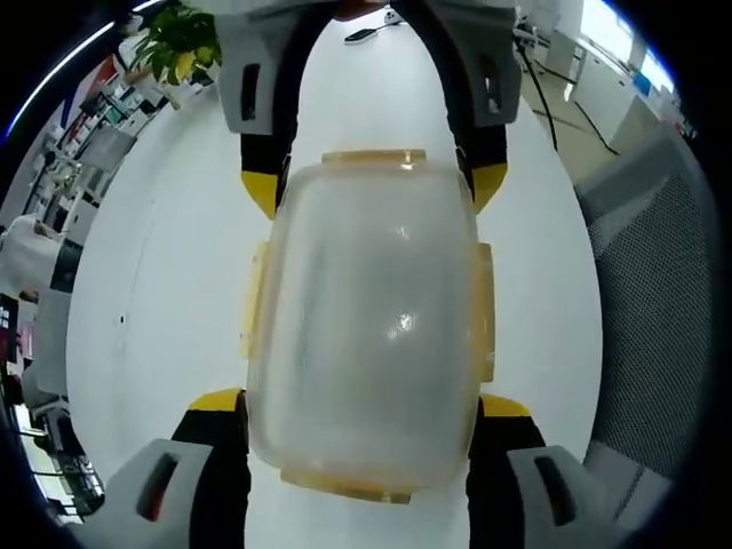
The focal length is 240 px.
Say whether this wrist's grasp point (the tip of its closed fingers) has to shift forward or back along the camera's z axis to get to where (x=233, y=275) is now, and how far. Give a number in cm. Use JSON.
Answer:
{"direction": "forward", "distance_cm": 8.2}

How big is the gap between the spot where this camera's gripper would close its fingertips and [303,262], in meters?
0.068

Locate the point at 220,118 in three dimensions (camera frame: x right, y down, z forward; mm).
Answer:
(-269, -315, 322)

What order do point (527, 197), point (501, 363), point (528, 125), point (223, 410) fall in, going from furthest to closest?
point (528, 125), point (527, 197), point (501, 363), point (223, 410)

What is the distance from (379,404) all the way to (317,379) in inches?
1.24

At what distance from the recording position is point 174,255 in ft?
0.767

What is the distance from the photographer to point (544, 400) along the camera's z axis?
0.132 metres

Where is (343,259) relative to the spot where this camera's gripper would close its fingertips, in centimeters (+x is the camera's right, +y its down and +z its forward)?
(-0.7, -6.3, 0.1)

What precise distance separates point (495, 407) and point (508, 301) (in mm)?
105

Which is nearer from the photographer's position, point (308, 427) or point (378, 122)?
point (308, 427)

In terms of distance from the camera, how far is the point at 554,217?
17.1 centimetres

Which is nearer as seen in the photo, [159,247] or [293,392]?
[293,392]

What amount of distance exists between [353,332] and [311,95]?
1.170 feet

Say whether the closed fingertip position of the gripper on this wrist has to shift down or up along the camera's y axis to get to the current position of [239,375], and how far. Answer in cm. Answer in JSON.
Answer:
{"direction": "down", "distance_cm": 2.8}

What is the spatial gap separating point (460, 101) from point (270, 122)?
0.261 ft

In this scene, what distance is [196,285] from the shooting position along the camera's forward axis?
21.3 cm

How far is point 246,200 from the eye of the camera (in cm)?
23.0

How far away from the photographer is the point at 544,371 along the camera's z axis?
139 mm

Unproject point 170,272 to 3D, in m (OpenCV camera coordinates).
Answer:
(-0.231, -0.013, 0.227)

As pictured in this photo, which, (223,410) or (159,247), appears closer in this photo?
(223,410)

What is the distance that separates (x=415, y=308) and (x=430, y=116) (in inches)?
9.61

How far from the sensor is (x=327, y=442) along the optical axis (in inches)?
3.89

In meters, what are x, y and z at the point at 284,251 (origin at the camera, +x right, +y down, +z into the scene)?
(-0.044, -0.018, 0.132)

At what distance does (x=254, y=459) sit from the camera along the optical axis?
154mm

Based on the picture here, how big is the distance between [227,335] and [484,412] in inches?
8.00

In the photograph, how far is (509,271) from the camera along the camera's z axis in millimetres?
166

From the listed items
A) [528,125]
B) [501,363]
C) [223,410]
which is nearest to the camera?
[223,410]
